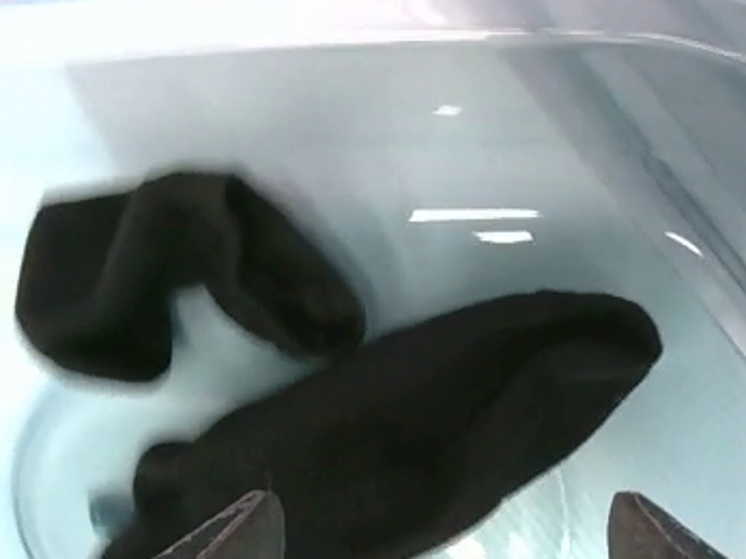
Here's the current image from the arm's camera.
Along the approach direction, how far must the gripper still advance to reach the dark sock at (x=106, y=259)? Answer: 0.083 meters
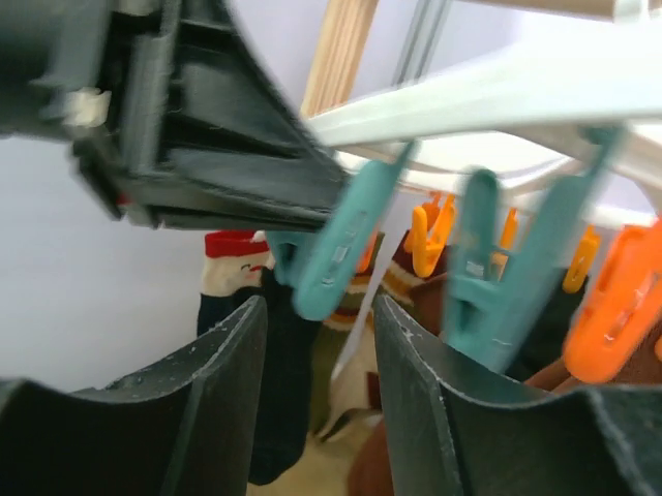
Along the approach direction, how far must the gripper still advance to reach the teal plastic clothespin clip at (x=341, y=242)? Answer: 0.016 meters
